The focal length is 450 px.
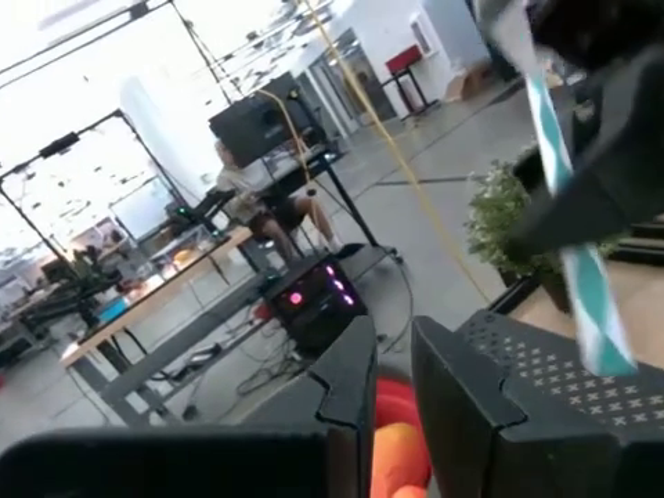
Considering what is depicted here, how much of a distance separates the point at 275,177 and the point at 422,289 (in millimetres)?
1163

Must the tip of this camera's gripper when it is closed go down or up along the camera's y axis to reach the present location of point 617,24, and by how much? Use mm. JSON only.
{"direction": "up", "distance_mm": 117}

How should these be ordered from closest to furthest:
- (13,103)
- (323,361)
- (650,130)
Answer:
(323,361) < (650,130) < (13,103)

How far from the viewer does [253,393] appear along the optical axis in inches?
105.07

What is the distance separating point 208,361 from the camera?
3024mm

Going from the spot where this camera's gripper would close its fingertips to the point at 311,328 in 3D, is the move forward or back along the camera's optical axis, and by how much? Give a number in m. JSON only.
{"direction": "forward", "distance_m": 2.586}

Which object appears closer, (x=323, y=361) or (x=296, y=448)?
(x=296, y=448)

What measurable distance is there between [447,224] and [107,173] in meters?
2.77

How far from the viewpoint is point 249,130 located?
2878 mm

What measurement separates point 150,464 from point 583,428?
0.167 feet

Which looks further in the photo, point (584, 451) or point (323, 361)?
point (323, 361)

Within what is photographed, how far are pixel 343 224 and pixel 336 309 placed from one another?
1.30 m

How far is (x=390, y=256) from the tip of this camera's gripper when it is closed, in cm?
321.2

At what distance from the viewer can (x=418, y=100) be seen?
5.67 meters

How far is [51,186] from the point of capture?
3.61 m

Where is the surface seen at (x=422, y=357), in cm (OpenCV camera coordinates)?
(1.9, 2.3, 9.2)

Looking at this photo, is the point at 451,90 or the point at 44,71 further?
the point at 451,90

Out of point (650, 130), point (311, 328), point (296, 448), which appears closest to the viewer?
point (296, 448)

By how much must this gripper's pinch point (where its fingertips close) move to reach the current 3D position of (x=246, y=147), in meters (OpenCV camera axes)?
(-0.550, -0.663, 2.752)

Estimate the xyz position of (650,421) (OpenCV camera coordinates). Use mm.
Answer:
(202, 109, 274)

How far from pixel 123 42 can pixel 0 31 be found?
33.00 inches

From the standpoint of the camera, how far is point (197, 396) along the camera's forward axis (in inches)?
119.52

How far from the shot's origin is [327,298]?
2.70m

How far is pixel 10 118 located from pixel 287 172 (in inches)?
92.96

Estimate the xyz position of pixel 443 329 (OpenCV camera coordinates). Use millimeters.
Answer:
(24, 17, 95)

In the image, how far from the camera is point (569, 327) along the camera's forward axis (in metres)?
0.56

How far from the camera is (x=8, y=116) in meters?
3.54
